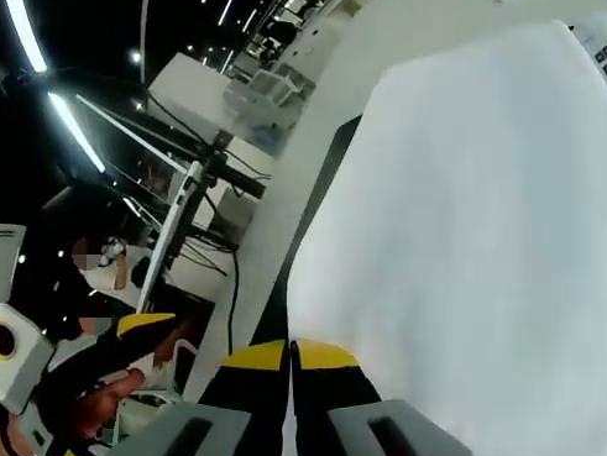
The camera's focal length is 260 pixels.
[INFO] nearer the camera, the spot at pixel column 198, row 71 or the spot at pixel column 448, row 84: The spot at pixel column 448, row 84.
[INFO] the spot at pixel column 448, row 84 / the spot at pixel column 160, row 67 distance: 5.06 m.
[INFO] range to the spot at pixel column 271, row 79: 2.72 m.
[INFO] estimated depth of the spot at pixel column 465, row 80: 0.14 m.
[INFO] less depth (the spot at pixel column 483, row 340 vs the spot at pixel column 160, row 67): The spot at pixel column 483, row 340.
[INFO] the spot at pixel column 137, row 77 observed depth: 3.10 m.
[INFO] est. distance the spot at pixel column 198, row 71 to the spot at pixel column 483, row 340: 4.98 m.
